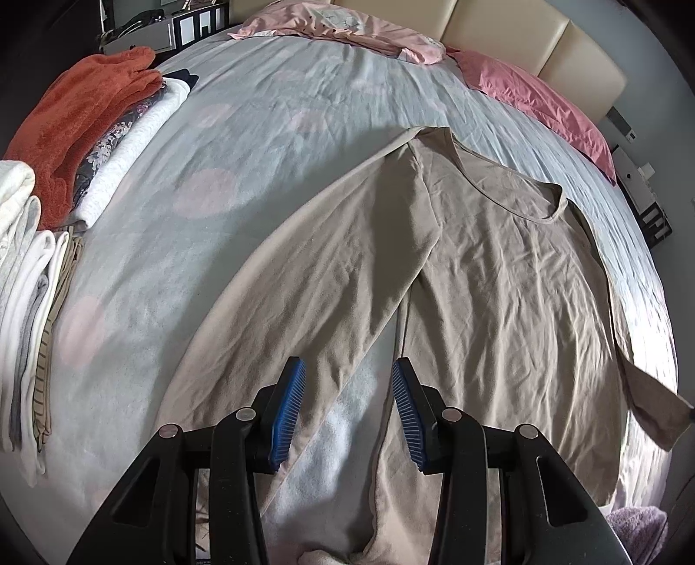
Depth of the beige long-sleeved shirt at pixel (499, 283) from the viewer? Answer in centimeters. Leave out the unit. 24.0
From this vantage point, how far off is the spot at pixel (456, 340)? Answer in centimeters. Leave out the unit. 20.8
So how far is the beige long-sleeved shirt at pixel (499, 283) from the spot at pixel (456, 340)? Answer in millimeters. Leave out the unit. 87
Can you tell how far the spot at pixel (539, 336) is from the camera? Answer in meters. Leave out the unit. 0.227
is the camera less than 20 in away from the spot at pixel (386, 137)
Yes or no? yes
